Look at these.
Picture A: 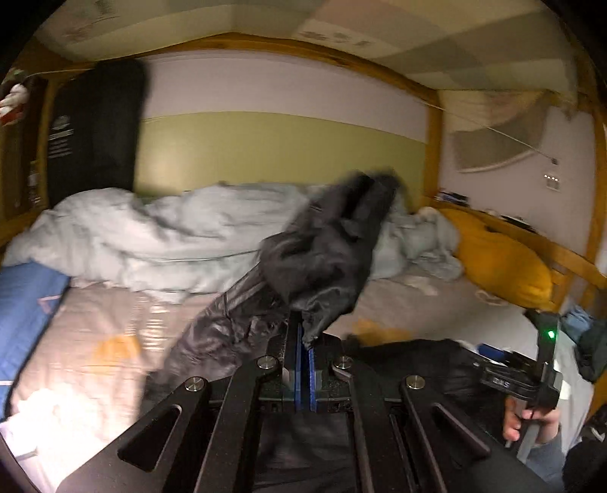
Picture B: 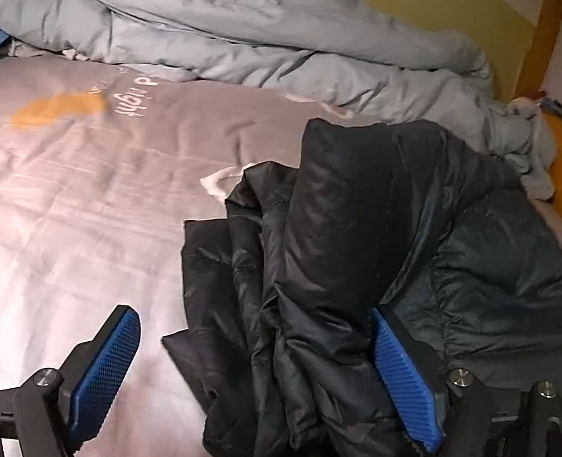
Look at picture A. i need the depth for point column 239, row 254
~61cm
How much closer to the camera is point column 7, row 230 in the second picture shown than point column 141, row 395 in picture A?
9cm
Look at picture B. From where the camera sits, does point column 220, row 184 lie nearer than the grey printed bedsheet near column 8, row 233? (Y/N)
N
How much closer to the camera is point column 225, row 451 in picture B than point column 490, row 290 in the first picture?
58cm
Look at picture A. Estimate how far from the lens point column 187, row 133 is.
~75cm
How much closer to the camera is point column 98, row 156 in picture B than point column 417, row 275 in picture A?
49cm
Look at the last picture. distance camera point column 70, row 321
~15cm
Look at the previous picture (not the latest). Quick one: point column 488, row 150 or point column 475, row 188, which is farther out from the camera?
point column 475, row 188
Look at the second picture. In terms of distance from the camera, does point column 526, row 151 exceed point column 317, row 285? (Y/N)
Y
